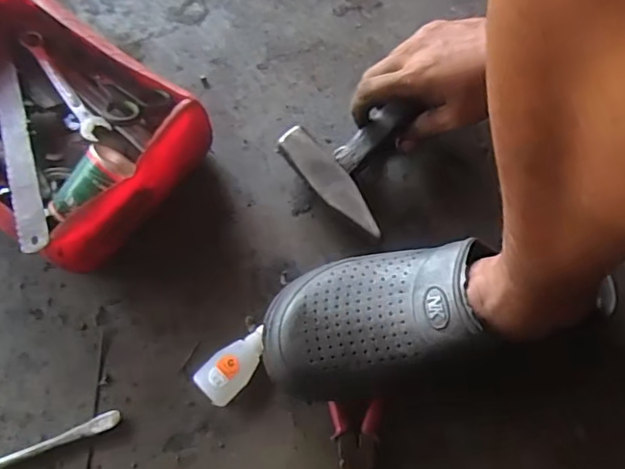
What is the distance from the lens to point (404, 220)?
513 millimetres

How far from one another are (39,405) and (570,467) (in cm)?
41.8

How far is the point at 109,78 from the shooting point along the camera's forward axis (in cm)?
51.6

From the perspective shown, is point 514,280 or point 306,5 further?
point 306,5

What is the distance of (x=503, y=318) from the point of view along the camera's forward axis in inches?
15.23

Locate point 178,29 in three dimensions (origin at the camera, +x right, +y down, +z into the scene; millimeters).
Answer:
(-135, -206, 576)

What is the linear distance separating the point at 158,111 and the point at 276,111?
0.366 feet

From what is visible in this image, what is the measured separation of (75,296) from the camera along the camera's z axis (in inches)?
19.14

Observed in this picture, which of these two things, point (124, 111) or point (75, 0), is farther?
point (75, 0)

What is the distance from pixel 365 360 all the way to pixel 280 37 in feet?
1.106

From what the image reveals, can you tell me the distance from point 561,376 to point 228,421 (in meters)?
0.266

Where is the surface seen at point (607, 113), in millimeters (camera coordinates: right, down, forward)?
(86, -35, 168)

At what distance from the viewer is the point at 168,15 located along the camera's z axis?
0.580 m

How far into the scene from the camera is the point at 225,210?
0.515 metres

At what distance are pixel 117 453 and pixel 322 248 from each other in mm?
230

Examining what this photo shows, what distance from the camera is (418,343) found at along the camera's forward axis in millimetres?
403

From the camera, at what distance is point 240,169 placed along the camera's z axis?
20.76 inches

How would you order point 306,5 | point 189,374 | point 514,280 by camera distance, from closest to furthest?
point 514,280 < point 189,374 < point 306,5

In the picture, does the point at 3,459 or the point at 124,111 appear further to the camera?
the point at 124,111

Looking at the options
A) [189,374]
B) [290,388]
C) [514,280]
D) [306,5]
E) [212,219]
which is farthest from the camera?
[306,5]

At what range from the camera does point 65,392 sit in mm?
461

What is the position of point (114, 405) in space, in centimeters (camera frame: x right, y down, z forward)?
(-15.7, 13.6, 45.7)

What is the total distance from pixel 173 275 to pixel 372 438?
213 millimetres
